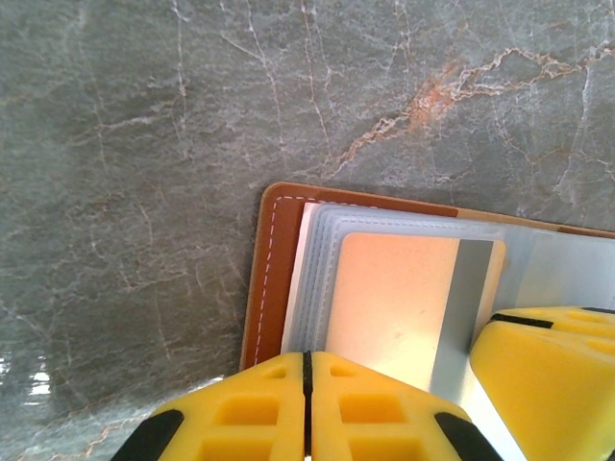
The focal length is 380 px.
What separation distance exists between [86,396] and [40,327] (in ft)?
0.064

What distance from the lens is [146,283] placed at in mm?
84

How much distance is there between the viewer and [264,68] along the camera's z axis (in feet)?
0.267

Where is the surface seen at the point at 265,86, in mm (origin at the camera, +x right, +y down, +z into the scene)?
(-8, -32, 83)

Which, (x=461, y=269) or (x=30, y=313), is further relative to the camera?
(x=461, y=269)

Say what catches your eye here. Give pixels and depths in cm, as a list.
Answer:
- tan-gold credit card [399, 298]: 10.0 cm

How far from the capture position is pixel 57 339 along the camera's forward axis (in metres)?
0.079

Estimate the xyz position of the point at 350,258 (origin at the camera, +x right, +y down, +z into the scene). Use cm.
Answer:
(1.2, 0.7, 9.2)

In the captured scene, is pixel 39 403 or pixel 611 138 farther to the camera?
pixel 611 138

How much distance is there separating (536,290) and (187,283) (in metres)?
0.114

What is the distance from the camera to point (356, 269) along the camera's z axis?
0.093m

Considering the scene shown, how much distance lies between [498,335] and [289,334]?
0.058 metres

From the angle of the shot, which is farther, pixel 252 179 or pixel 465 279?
pixel 465 279

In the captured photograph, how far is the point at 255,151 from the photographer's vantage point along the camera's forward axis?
85mm

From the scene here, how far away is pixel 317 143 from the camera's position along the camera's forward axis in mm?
91

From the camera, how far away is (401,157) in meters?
0.100

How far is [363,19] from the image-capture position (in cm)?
8.7

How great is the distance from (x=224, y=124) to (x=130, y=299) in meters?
0.044
